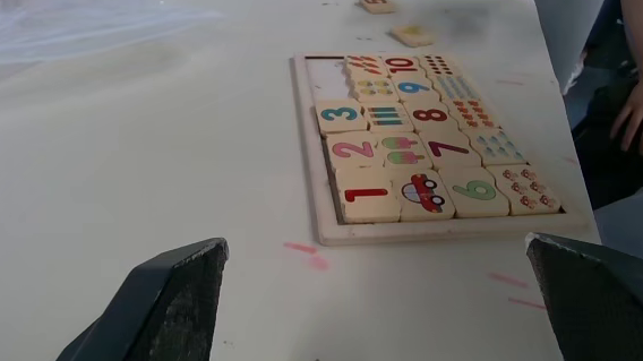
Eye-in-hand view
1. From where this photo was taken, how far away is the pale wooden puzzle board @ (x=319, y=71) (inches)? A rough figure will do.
Approximately 13 in.
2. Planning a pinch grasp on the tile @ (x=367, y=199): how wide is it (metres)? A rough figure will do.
Close to 0.03 m.
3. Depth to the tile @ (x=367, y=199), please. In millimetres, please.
214 mm from the camera.
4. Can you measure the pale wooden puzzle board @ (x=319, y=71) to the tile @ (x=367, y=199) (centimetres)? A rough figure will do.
That's roughly 15 cm.
